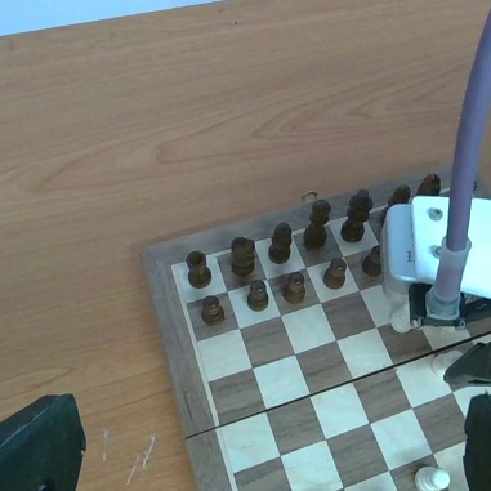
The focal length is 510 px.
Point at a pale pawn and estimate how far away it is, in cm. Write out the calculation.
Location: (431, 480)
Endpoints: (415, 480), (450, 480)
Size in the image = 450 - 415 = 35 px
Physical size ~ 2.0 cm
Distance = focal length * physical size / size in the image = 510 * 2.0 / 35 = 29.1 cm
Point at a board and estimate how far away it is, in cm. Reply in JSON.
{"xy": [298, 397], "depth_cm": 33.0}
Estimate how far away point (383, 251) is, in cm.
23.6
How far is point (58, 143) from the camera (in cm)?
45.5
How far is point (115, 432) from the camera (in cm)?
33.9
